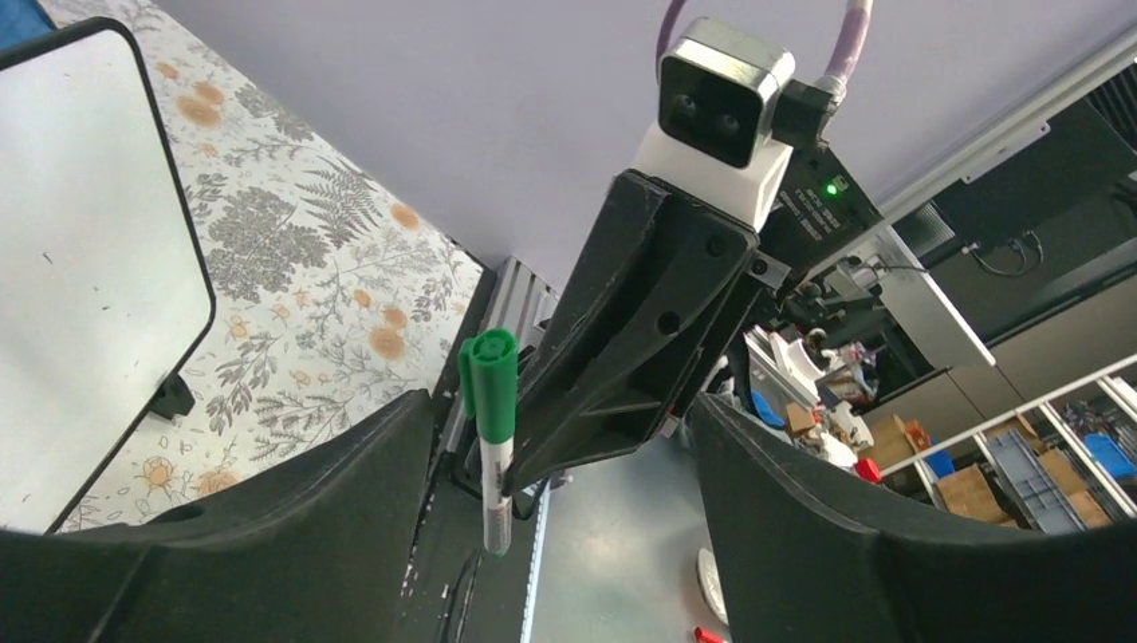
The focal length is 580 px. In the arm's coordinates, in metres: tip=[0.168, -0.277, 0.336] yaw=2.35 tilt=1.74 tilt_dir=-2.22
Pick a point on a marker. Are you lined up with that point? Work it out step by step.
Marker: at (487, 358)
Spot straight below the gripper: (510, 442)
Gap right in the picture ≈ -0.024 m
Gap up in the picture ≈ -0.003 m
Picture right, in the arm's axes = (cos(yaw), sin(yaw)) = (cos(2.35), sin(2.35)) = (-0.703, 0.711)
Picture up, in the arm's axes = (-sin(yaw), cos(yaw)) = (-0.711, -0.703)
Move = gap right × picture right + gap up × picture up = -0.024 × (-0.703, 0.711) + (-0.003) × (-0.711, -0.703) = (0.019, -0.015) m
Target = tip + move = (0.168, -0.277) + (0.019, -0.015) = (0.187, -0.292) m
Length of the move = √(0.019² + (-0.015)²) = 0.024 m
Lined up (within 0.02 m)? 0.024 ≥ 0.02, so no
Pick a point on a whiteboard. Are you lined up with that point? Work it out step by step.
Whiteboard: at (105, 287)
Spot straight below the gripper: (510, 442)
Gap right in the picture ≈ -0.145 m
Gap up in the picture ≈ 0.156 m
Picture right, in the arm's axes = (cos(yaw), sin(yaw)) = (cos(2.35), sin(2.35)) = (-0.703, 0.711)
Picture up, in the arm's axes = (-sin(yaw), cos(yaw)) = (-0.711, -0.703)
Move = gap right × picture right + gap up × picture up = -0.145 × (-0.703, 0.711) + 0.156 × (-0.711, -0.703) = (-0.009, -0.213) m
Target = tip + move = (0.168, -0.277) + (-0.009, -0.213) = (0.159, -0.490) m
Length of the move = √((-0.009)² + (-0.213)²) = 0.213 m
Lined up (within 0.02 m)? 0.213 ≥ 0.02, so no
